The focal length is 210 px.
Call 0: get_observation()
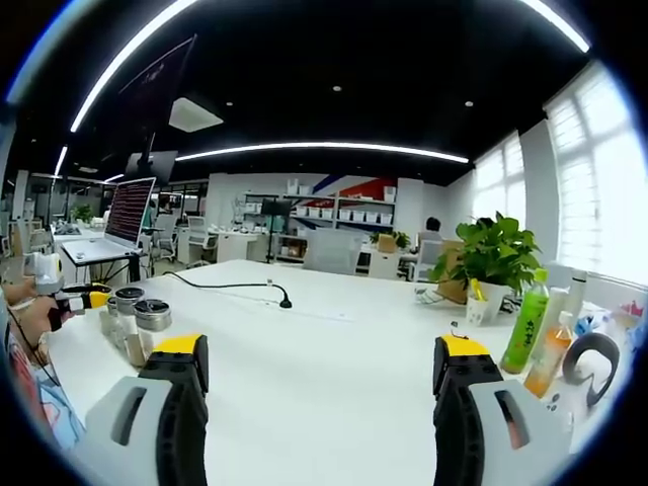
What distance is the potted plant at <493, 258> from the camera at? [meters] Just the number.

0.49

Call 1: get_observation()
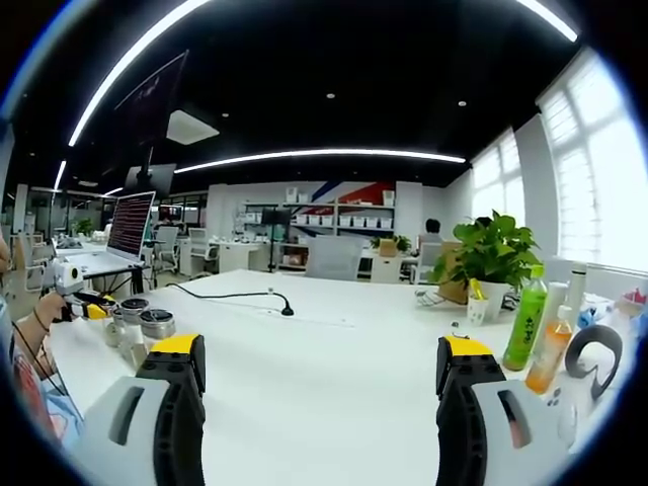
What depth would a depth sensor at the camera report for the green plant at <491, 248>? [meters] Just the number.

0.50

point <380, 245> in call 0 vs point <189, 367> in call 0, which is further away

point <380, 245> in call 0

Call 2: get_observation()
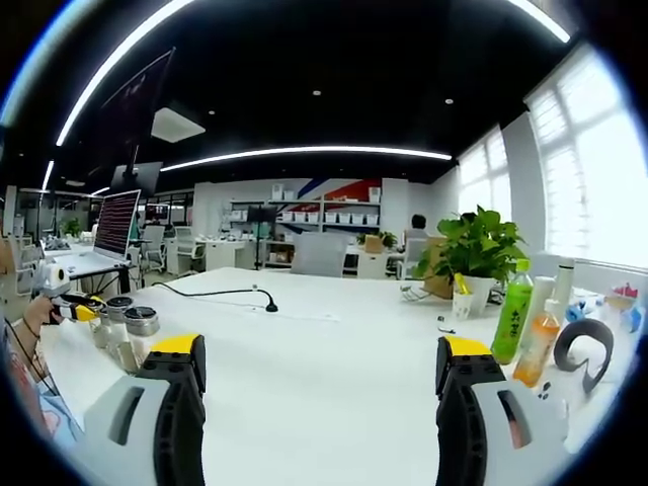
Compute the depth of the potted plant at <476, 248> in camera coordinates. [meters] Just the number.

0.53

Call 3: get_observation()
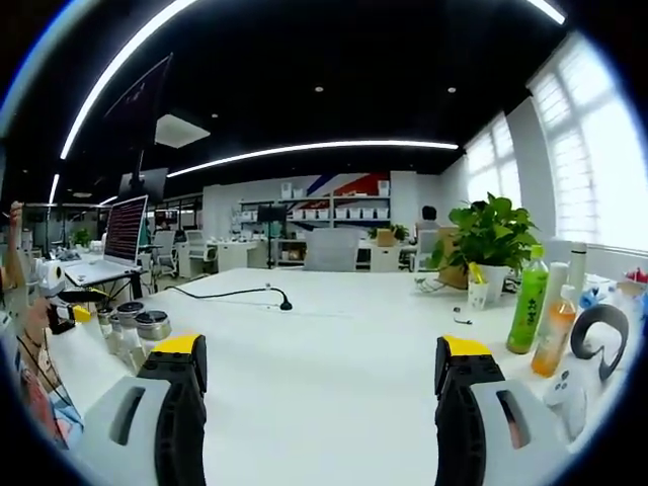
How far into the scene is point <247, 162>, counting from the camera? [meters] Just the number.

4.81

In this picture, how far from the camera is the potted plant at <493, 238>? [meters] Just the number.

0.49

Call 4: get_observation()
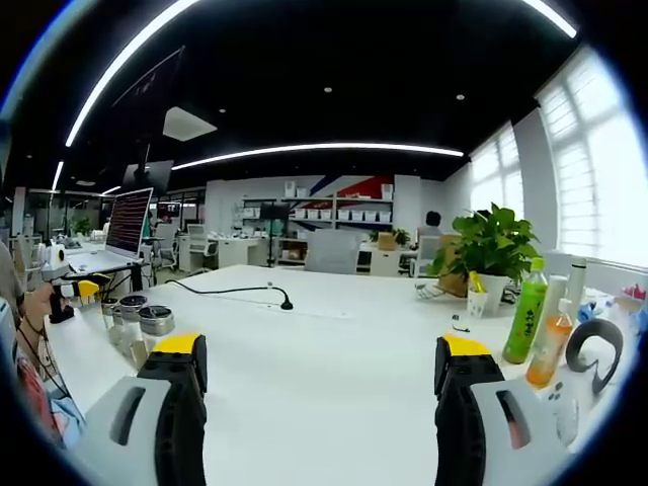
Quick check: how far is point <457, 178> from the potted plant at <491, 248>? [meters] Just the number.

4.58

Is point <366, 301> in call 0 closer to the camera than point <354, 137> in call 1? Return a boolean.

True

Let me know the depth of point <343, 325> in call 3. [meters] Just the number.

0.49

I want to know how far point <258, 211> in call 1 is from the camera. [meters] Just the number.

5.45

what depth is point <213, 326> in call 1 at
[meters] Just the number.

0.45

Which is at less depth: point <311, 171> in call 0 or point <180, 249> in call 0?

point <180, 249> in call 0

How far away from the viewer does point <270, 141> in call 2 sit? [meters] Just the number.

3.55

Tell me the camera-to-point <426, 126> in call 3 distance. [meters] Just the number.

2.87

